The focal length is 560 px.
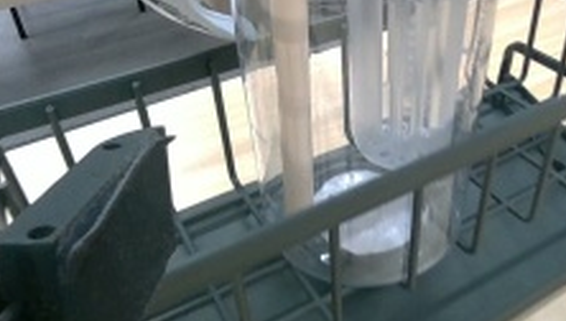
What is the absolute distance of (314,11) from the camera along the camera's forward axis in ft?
0.436

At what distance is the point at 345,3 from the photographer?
13.0cm

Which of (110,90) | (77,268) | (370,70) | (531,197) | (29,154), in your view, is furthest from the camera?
(29,154)

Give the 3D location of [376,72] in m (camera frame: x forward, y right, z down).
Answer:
(0.138, 0.024, -0.022)

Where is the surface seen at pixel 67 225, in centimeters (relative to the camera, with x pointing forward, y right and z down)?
(7.2, -2.6, 0.8)

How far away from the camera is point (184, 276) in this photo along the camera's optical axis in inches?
4.31

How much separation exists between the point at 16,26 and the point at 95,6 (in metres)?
0.304

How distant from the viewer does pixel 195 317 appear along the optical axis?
0.677 feet

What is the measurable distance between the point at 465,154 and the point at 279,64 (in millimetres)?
56

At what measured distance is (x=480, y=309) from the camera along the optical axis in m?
0.211

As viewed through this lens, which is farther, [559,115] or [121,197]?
[559,115]

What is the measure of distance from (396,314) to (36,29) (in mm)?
2132

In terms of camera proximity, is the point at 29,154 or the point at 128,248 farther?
the point at 29,154

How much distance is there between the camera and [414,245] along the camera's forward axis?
17.0 cm

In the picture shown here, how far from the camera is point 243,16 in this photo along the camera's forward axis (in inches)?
5.83

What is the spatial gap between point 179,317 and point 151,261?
0.397 feet

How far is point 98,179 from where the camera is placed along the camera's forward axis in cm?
8.2
